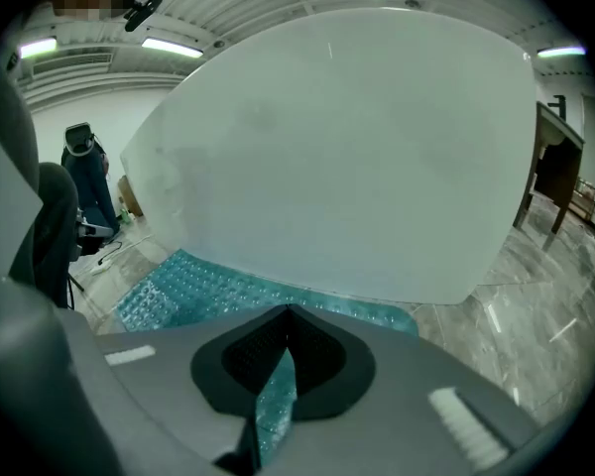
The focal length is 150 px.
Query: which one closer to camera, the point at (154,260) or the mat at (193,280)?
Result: That's the mat at (193,280).
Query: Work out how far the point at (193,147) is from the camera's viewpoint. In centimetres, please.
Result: The point at (193,147) sits about 27.2 cm away.
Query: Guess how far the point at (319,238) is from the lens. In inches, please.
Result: I'd say 12.0 in.
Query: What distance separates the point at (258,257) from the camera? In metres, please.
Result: 0.405 m or so.
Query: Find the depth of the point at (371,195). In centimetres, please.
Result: It's about 22.7 cm away.
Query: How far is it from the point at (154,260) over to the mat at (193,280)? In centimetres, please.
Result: Around 46.8 cm.
